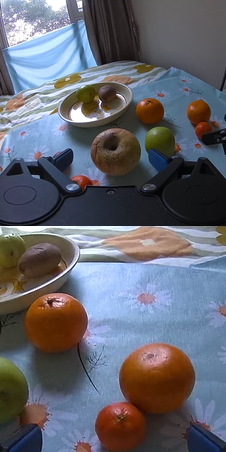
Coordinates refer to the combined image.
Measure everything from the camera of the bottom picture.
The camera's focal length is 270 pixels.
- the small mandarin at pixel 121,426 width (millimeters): 36
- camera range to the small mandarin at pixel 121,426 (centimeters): 18
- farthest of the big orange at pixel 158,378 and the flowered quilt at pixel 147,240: flowered quilt
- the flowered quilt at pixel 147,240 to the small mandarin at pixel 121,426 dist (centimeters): 79
